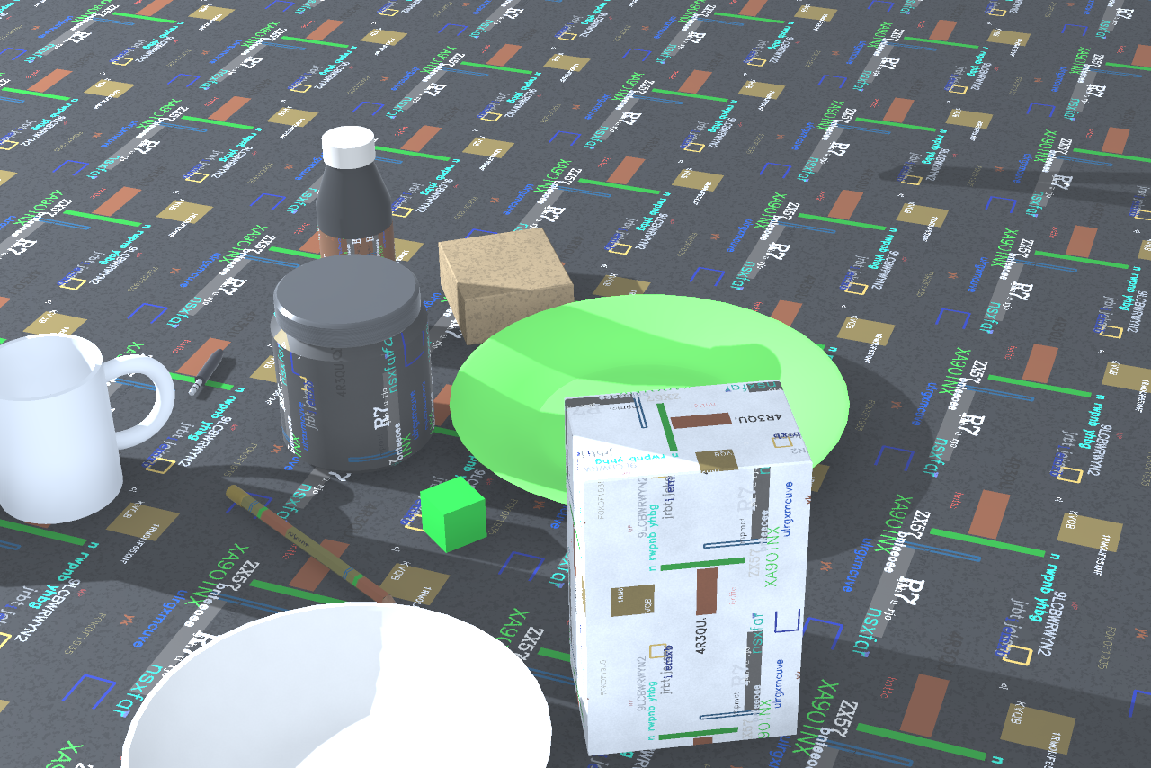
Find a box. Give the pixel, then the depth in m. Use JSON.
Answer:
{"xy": [686, 564], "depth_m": 0.849}

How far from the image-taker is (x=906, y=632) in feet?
3.188

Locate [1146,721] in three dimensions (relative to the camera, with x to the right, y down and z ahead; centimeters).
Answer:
(26.4, 15.6, 91.6)

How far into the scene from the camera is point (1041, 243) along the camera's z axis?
4.256ft

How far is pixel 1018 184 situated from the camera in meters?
1.367

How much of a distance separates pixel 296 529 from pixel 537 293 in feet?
0.782

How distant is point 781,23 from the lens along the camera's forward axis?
1.611 meters

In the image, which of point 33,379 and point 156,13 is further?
point 156,13

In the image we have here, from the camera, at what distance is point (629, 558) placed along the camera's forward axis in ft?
2.767

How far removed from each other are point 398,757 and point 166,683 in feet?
0.360

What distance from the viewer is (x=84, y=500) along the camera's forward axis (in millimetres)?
1057

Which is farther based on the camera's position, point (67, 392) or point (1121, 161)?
point (1121, 161)

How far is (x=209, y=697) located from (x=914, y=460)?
1.355 ft

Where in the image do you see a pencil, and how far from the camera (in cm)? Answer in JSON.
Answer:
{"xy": [308, 545], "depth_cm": 102.6}

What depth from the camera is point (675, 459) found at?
831 mm

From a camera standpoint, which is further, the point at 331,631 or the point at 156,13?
the point at 156,13

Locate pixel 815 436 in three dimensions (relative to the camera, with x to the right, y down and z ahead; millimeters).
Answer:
(131, 29, 1083)

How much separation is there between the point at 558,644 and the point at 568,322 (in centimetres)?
27.2

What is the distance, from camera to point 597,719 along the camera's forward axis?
0.891m
